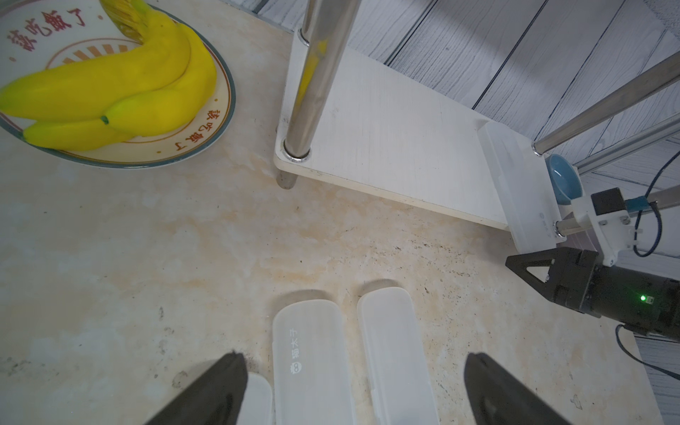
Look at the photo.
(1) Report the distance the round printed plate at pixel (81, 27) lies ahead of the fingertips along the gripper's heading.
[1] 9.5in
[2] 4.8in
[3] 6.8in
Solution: 1
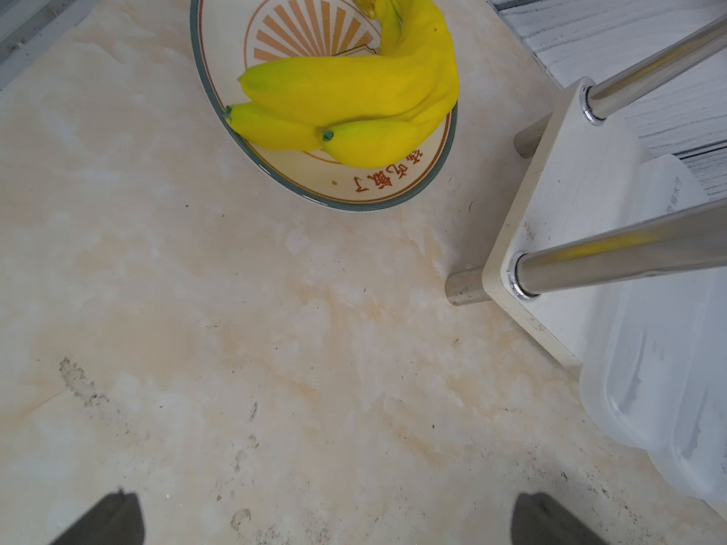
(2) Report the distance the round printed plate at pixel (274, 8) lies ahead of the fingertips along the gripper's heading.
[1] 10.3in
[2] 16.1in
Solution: 1
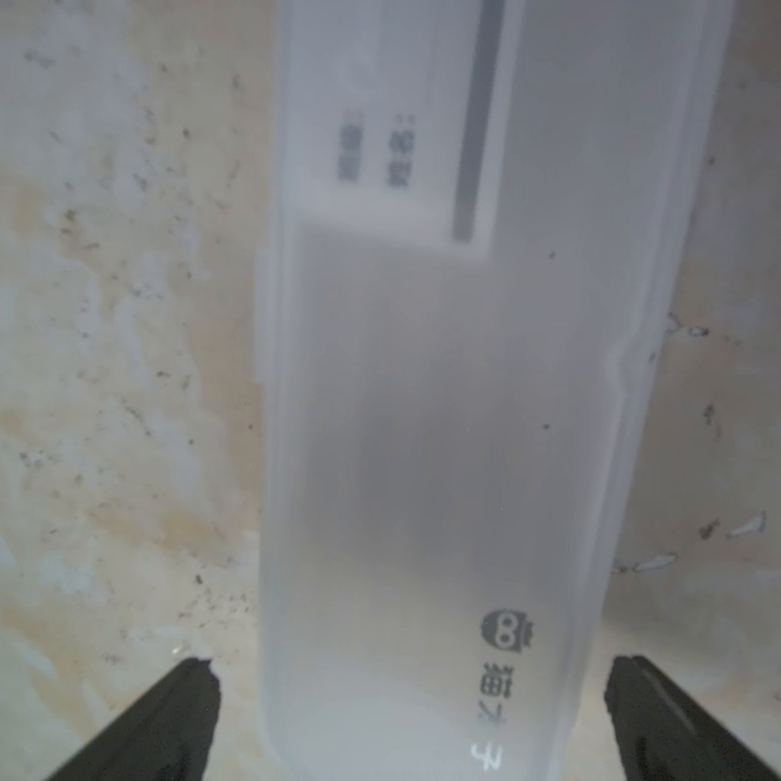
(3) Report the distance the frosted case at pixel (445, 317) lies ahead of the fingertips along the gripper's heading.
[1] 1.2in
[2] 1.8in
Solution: 1
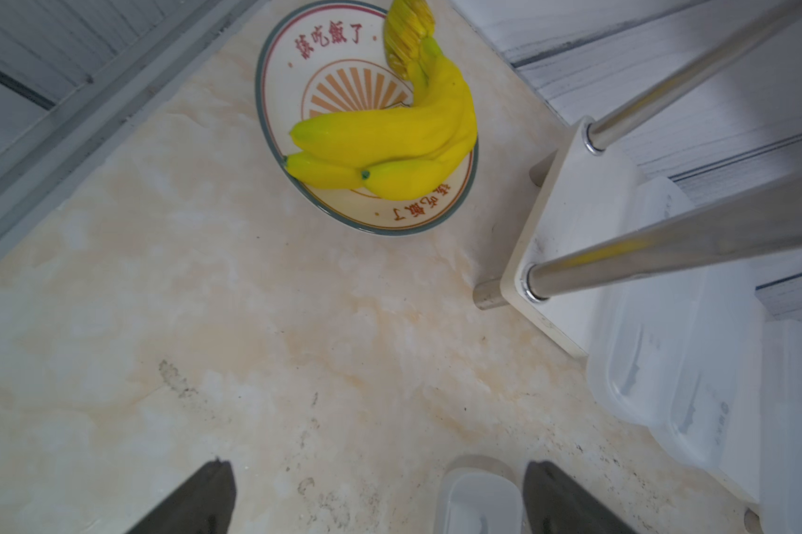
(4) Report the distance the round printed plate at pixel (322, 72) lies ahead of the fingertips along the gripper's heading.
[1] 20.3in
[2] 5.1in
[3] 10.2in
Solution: 3
